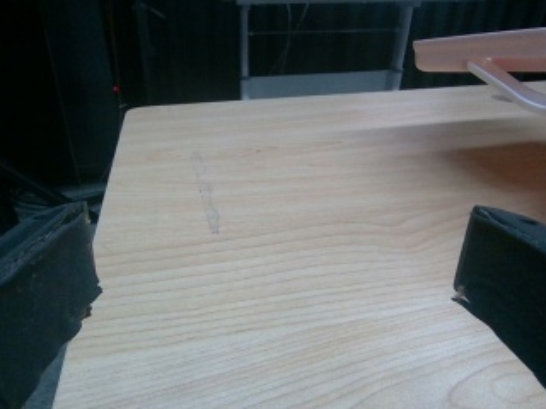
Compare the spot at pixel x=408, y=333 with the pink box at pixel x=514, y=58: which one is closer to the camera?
The spot at pixel x=408, y=333.
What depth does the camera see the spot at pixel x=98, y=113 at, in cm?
Roughly 127.7 cm.
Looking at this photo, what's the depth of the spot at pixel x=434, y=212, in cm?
Roughly 28.2 cm.
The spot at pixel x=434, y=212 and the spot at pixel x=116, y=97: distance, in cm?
Roughly 124.1 cm.
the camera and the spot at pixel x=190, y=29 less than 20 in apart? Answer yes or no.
No.
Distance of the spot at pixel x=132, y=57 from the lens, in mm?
Roughly 1200 mm.
